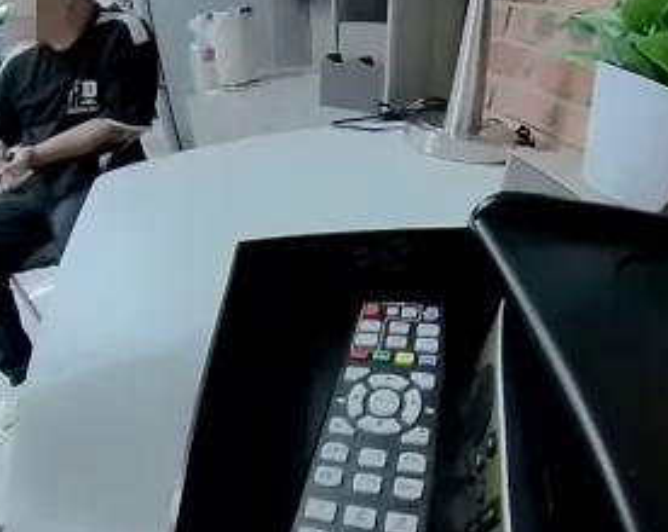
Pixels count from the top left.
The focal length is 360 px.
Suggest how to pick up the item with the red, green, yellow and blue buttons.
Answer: Grip it by its long sides, avoiding the buttons.
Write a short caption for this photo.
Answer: Remote control in a black box
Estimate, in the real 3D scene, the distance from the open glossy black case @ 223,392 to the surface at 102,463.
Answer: 9.0 cm.
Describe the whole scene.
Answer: A black box on a white table holds a dark remote with pale and coloured buttons, and another object with buttons stands on its side next to it. Behind the box are a metallic stand, a leafy plant in a white pot and a brick-patterned wall. A person in a dark short-sleeved shirt sits at the left.
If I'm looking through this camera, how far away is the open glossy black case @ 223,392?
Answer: 12.7 cm.
